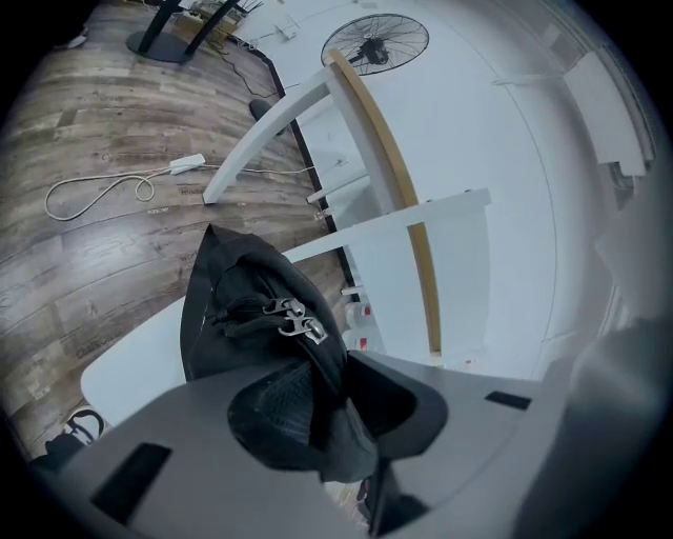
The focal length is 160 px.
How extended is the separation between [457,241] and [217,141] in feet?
3.96

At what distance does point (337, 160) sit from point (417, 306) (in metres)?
1.55

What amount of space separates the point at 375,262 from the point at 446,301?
0.15m

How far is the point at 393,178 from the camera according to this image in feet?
0.93

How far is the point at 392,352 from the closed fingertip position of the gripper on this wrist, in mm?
299

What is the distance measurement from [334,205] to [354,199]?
0.21 metres

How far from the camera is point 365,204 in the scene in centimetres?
138.2

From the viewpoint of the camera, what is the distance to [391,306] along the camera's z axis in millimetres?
295

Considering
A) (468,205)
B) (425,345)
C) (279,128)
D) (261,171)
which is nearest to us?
(468,205)

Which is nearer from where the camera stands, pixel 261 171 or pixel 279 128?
pixel 279 128

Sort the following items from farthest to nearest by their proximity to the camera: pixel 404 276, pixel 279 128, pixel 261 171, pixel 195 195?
pixel 261 171 → pixel 195 195 → pixel 279 128 → pixel 404 276

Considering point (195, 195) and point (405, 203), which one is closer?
point (405, 203)

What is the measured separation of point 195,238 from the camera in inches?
21.07

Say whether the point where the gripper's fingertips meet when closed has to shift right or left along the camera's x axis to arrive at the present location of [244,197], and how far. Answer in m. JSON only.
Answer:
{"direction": "left", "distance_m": 0.531}

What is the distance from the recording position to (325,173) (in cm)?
141.8

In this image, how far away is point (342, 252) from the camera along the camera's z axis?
1.59 metres

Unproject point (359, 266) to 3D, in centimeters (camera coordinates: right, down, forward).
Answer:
(4.1, -0.7, 28.0)

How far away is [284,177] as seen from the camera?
1130 mm

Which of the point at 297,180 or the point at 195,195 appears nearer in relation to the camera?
the point at 195,195

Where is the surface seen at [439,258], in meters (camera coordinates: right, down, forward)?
(0.165, -0.020, 0.228)

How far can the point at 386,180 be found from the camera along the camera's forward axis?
0.29 m

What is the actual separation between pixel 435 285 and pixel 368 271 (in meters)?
0.13

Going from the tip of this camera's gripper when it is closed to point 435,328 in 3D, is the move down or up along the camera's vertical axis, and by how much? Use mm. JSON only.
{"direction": "down", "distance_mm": 73}

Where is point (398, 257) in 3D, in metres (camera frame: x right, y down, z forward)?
(0.103, -0.023, 0.253)

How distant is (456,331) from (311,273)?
102.3 centimetres

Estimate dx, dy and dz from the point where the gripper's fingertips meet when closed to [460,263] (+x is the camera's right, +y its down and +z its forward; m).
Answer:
(0.192, -0.065, 0.109)

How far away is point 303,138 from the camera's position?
4.484 feet
